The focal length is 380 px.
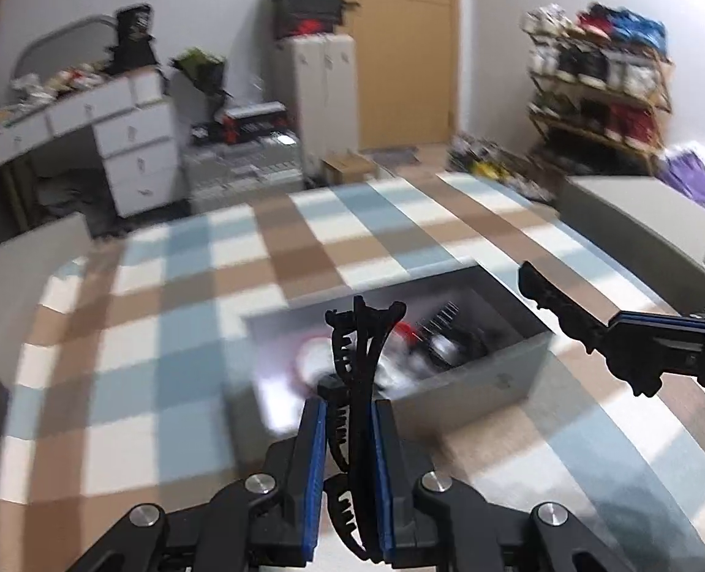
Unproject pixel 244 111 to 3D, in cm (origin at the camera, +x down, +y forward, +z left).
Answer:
(-67.0, 128.0, 40.3)

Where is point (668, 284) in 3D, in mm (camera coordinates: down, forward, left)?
(-13, 360, -407)

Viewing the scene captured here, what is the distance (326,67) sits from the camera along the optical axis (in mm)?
1440

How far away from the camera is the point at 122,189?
141.9 centimetres

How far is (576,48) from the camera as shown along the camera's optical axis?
3.633 ft

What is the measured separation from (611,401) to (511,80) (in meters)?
2.223

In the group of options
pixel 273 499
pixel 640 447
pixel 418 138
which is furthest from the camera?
pixel 418 138

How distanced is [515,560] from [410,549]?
0.024m

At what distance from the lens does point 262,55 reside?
1721 mm

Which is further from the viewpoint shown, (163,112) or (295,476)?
(163,112)

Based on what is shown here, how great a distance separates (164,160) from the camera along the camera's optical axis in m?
1.440

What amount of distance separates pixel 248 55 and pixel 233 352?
195.7 centimetres

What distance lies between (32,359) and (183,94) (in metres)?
1.789

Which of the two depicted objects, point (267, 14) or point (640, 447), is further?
point (267, 14)

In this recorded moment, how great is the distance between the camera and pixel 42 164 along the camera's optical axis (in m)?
1.444

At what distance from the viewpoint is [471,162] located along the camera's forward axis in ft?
5.918

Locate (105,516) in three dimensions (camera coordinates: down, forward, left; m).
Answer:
(0.146, 0.171, 0.161)

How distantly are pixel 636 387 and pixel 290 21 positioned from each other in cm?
179.7

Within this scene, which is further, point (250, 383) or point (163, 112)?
point (163, 112)

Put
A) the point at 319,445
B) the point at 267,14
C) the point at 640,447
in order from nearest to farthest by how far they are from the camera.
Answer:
the point at 319,445
the point at 640,447
the point at 267,14

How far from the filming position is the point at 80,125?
3.804 ft

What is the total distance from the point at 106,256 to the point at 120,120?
3.975 ft

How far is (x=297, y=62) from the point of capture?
138.2 centimetres
